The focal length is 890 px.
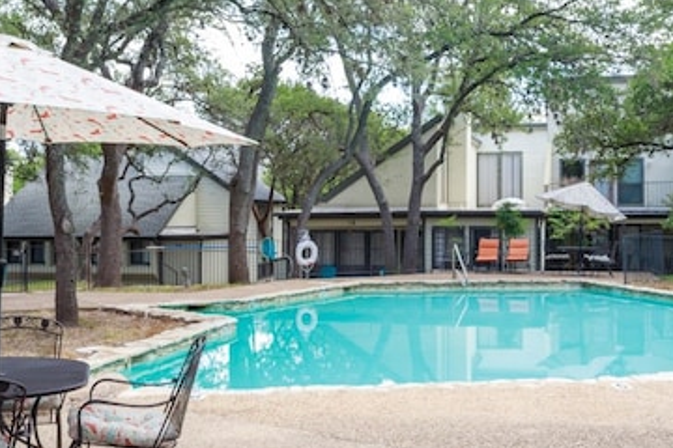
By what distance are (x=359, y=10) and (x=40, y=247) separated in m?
22.9

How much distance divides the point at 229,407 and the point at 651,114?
16690 mm

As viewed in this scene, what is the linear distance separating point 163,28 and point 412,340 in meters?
6.99

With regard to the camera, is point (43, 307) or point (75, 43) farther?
point (43, 307)

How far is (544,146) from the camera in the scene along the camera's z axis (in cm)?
2944

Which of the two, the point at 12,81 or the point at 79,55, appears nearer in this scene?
the point at 12,81

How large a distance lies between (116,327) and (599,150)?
1557cm

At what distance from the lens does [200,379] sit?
10.6 metres

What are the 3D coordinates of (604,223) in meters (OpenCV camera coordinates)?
(7.77, -0.02, 25.21)

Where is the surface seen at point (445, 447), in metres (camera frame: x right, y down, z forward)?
(0.70, 1.42, 5.68)

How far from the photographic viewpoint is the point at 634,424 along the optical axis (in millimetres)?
6325

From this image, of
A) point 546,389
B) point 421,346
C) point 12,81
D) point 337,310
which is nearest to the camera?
point 12,81

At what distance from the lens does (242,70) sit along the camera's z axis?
998 inches

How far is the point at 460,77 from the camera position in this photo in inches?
915

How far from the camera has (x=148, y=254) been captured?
30.0m

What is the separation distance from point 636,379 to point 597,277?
557 inches

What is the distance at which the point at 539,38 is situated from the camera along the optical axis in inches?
824

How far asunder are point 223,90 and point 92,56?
850 centimetres

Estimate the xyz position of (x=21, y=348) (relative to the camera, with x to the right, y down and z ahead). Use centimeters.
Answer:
(-331, 131, 980)

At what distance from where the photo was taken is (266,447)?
5.78 meters

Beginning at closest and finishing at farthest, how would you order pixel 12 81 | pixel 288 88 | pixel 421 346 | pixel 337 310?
pixel 12 81, pixel 421 346, pixel 337 310, pixel 288 88

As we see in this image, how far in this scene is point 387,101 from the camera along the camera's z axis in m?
27.1
